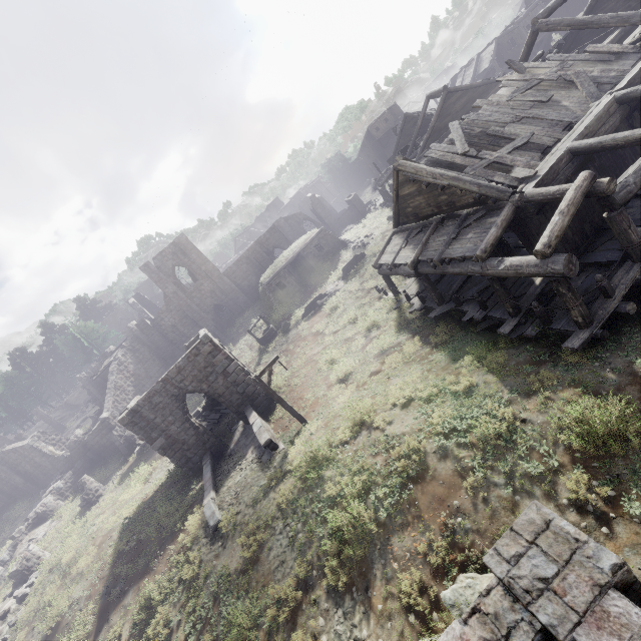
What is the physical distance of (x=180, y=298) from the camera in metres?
35.5

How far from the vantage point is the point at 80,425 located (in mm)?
42906

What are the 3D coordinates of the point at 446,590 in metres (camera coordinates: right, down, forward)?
(2.65, 5.70, 6.77)

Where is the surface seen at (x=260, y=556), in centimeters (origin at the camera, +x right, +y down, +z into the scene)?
(-186, 737, 1002)

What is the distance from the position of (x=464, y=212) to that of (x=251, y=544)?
14.5 metres

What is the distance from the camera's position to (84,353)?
41.6 m

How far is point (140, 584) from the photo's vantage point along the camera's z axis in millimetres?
12422

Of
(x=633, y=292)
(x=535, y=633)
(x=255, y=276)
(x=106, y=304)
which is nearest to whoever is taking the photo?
(x=535, y=633)

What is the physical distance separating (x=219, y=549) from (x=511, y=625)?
1004 centimetres

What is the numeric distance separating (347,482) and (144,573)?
9770 millimetres

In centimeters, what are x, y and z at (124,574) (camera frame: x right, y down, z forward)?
(-816, 1058, 1335)

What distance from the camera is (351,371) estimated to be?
1670 cm

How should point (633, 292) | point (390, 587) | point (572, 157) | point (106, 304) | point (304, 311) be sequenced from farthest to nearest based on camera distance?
point (106, 304)
point (304, 311)
point (572, 157)
point (633, 292)
point (390, 587)

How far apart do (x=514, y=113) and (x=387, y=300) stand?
34.8 ft

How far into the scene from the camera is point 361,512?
8844mm

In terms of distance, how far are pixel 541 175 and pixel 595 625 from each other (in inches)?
449

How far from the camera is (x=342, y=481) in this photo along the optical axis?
998 cm

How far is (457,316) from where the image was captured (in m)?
14.3

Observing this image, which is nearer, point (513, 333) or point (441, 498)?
point (441, 498)

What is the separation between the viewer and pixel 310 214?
178ft

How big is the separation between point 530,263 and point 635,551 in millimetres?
6651

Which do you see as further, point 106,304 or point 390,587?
point 106,304

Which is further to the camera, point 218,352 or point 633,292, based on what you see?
point 218,352
